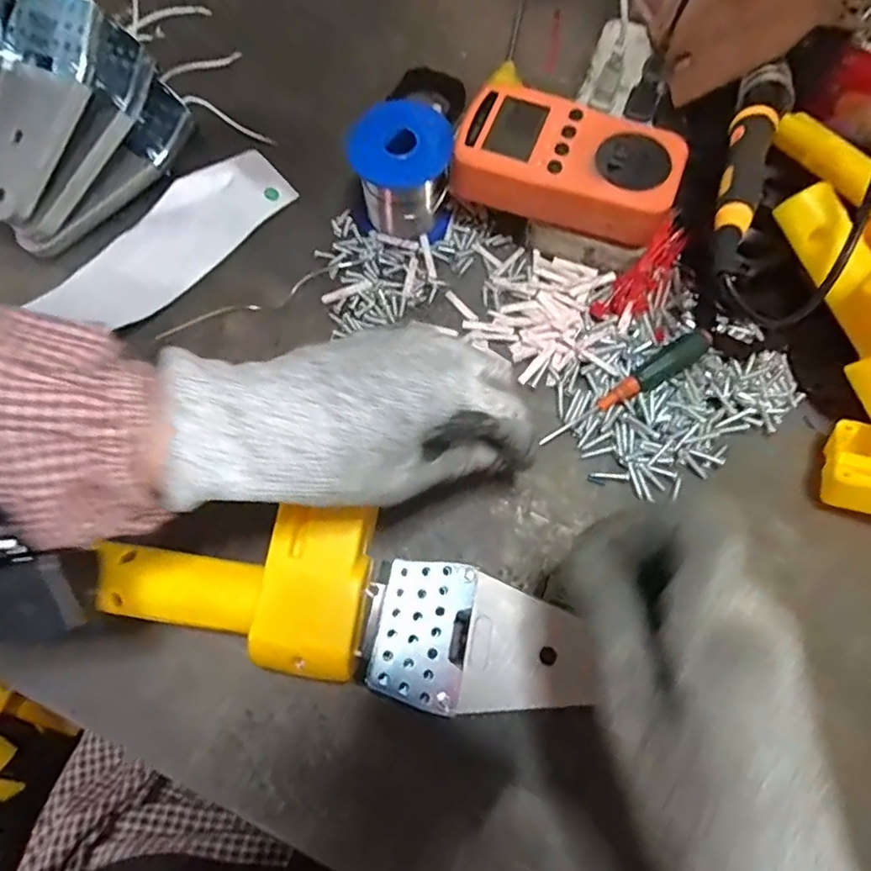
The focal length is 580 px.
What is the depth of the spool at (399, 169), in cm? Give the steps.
Endpoints: (405, 98), (405, 240)
True size ≈ 9.2 cm
Size in the image = 240 − 98 = 142 px
Depth = focal length × true size / size in the image = 580 × 9.2 / 142 = 37.6 cm
